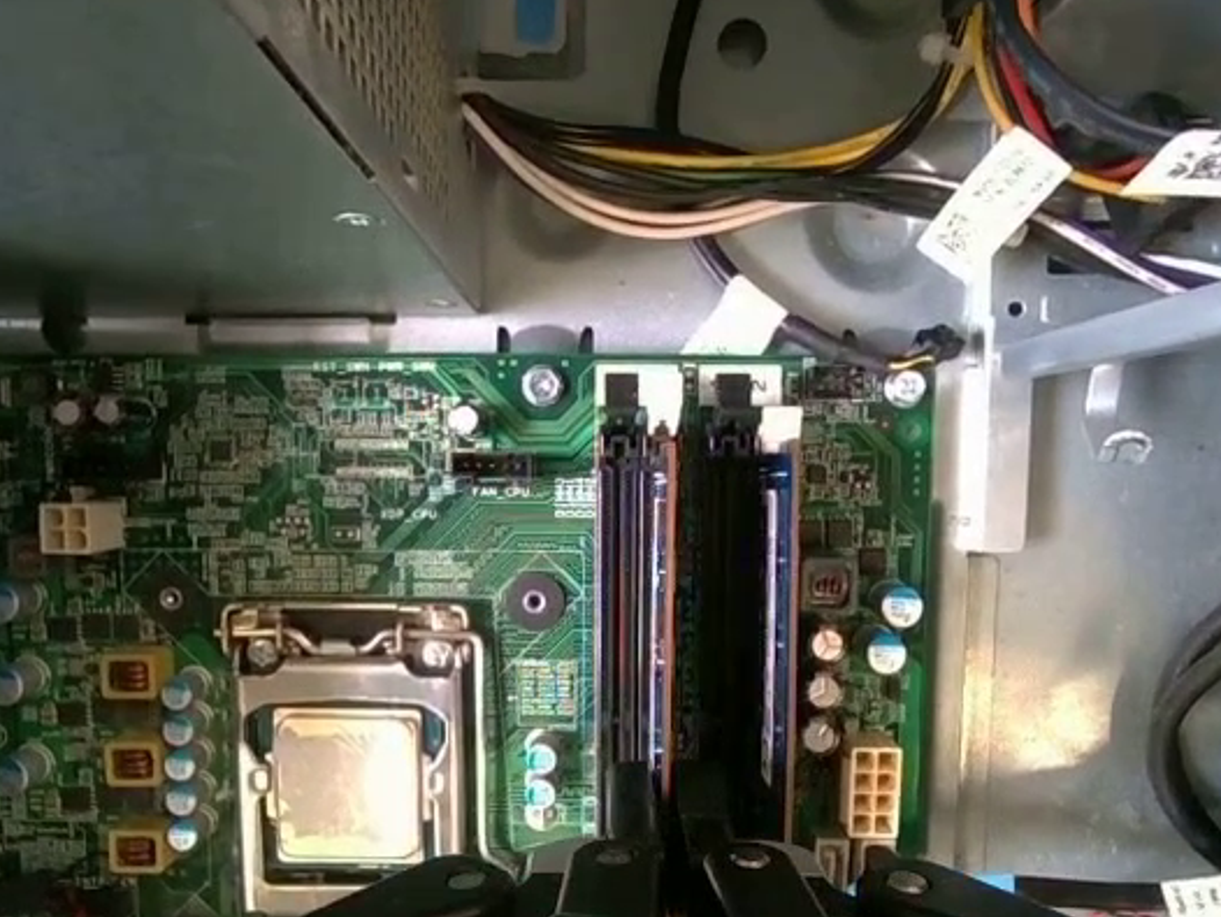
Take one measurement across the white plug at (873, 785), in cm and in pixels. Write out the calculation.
Real span ≈ 1.2 cm
Edge pixels: (843, 785), (901, 785)
Span in pixels = 901 − 843 = 58 px
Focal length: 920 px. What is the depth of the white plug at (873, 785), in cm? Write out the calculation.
Depth = focal length × real span ÷ span in pixels = 920 × 1.2 ÷ 58 = 19.0 cm
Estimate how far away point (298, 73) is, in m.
0.074
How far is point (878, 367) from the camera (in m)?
0.181
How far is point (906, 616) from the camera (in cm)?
18.0
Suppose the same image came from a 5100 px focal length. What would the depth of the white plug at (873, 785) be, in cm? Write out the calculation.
Depth = focal length × real span ÷ span in pixels = 5100 × 1.2 ÷ 58 = 105.5 cm
